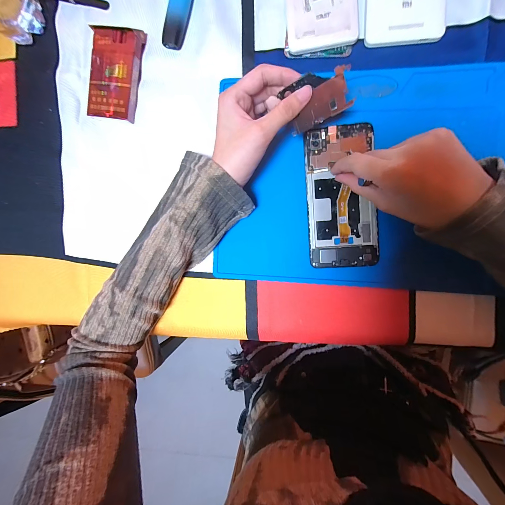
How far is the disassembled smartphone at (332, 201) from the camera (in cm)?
26.4
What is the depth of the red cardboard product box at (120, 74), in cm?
29.3
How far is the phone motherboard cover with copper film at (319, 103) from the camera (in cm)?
22.6
